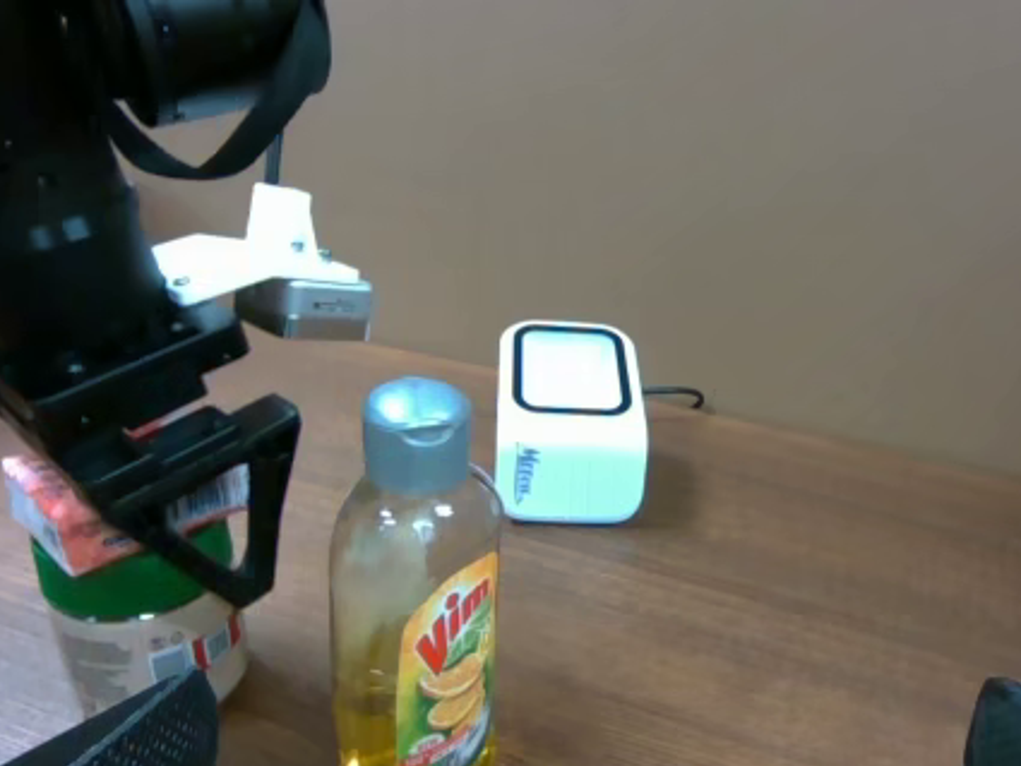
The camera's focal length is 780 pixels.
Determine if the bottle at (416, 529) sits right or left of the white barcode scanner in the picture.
Left.
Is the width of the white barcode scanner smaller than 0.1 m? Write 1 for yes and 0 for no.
1
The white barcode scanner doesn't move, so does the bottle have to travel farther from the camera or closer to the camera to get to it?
Farther.
